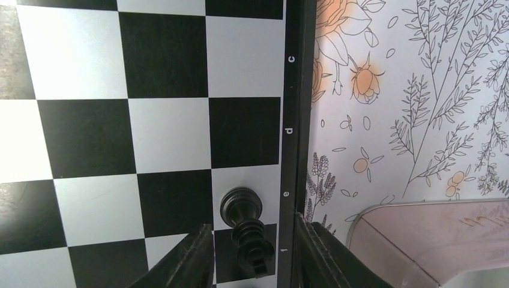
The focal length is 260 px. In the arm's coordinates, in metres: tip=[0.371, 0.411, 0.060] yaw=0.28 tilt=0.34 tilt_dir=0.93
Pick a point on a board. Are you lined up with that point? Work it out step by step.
Board: at (150, 126)
Going straight down, the gripper lands at: (260, 237)
Gap right in the picture ≈ -0.038 m
Gap up in the picture ≈ 0.039 m
Picture right, in the arm's axes = (cos(yaw), sin(yaw)) = (cos(0.28), sin(0.28)) = (0.961, 0.276)
Picture up, in the arm's axes = (-sin(yaw), cos(yaw)) = (-0.276, 0.961)
Move = gap right × picture right + gap up × picture up = -0.038 × (0.961, 0.276) + 0.039 × (-0.276, 0.961) = (-0.047, 0.027) m
Goal = tip + move = (0.371, 0.411) + (-0.047, 0.027) = (0.324, 0.438) m
Distance to move = √((-0.047)² + 0.027²) = 0.054 m
Lined up (within 0.02 m)? 0.054 ≥ 0.02, so no
